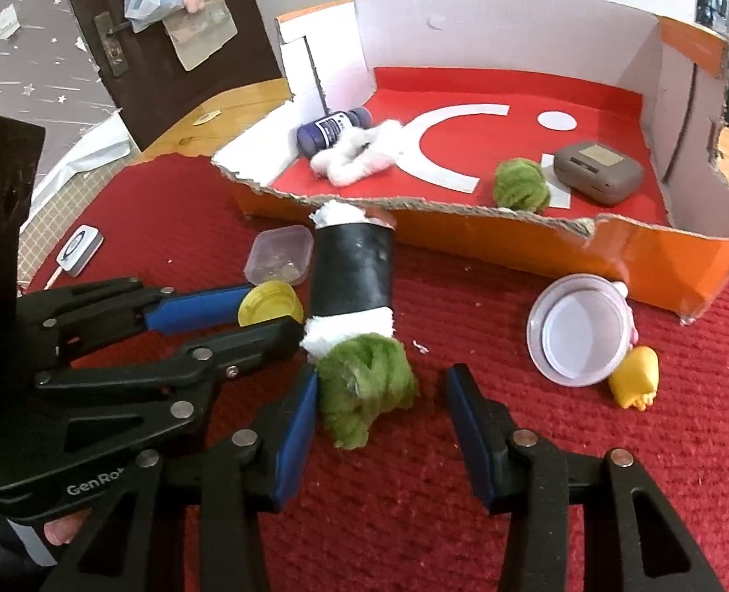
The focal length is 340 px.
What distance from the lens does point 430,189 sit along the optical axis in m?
0.18

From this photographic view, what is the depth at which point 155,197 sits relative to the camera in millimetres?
297

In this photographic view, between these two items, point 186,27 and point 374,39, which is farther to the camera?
point 186,27

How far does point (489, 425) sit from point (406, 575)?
0.06 meters

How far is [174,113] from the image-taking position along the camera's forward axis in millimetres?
971

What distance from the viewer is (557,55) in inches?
7.48

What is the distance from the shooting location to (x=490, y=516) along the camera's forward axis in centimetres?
9.0

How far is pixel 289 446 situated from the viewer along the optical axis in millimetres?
79

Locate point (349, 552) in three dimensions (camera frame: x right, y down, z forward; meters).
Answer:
(-0.006, 0.090, 0.093)

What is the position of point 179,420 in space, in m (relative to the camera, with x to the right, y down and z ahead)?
(-0.049, 0.033, 0.076)

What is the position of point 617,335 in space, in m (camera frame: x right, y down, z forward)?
(0.088, 0.015, 0.093)

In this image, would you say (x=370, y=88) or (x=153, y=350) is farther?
(x=370, y=88)

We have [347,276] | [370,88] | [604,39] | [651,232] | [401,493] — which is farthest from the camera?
[370,88]

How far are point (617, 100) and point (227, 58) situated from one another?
4.753 ft

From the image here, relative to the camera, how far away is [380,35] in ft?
0.81

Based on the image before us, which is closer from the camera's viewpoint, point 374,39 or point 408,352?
point 408,352

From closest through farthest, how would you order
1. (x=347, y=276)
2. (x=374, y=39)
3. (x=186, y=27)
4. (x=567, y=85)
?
(x=347, y=276)
(x=567, y=85)
(x=374, y=39)
(x=186, y=27)

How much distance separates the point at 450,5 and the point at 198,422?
0.33 meters

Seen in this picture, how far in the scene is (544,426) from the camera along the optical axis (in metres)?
0.10

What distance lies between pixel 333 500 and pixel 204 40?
1.47 meters

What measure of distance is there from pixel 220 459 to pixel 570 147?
0.22 metres

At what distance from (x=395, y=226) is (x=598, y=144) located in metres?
0.15

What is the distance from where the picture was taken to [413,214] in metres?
0.12
